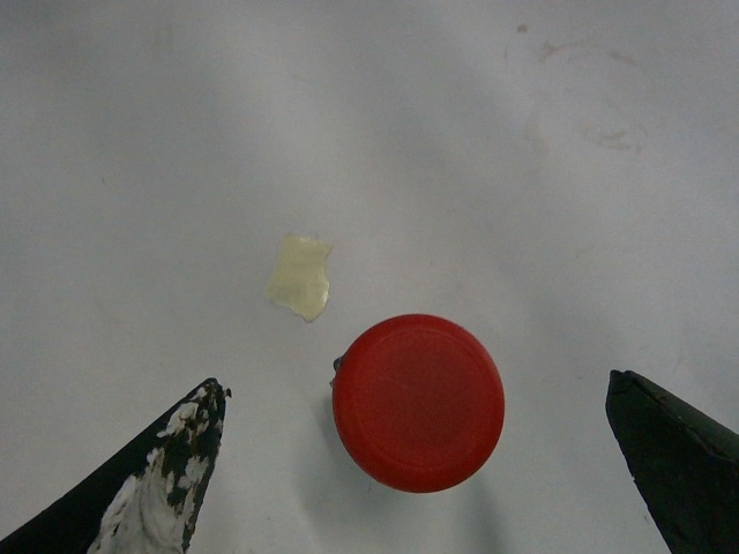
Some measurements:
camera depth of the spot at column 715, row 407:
6.9 inches.
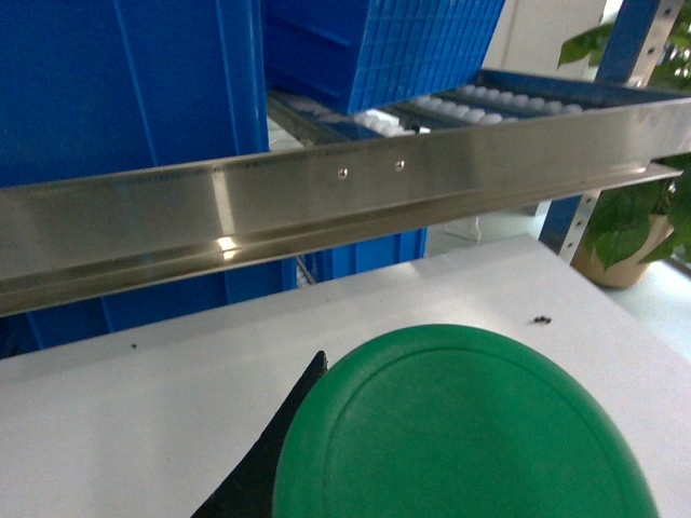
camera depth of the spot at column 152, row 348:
16.4 inches.
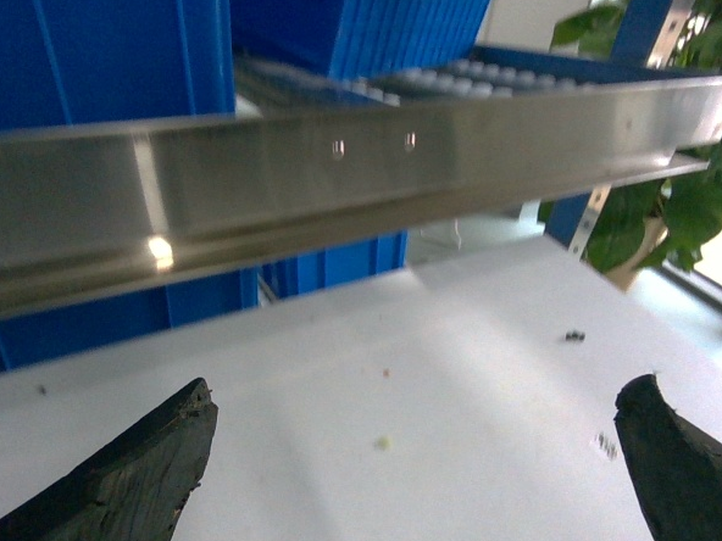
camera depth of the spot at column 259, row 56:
23.6 inches.
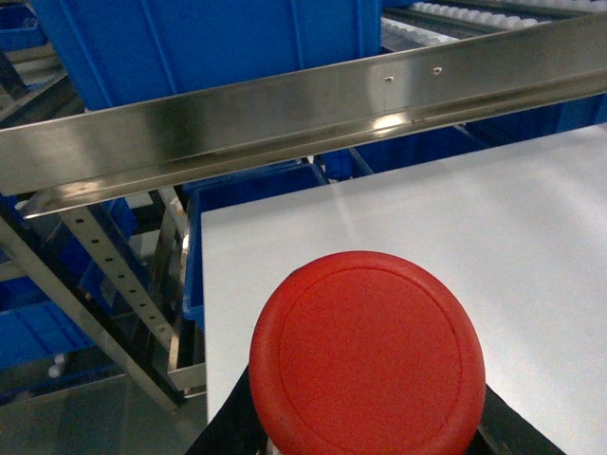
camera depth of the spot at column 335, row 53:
15.9 inches.
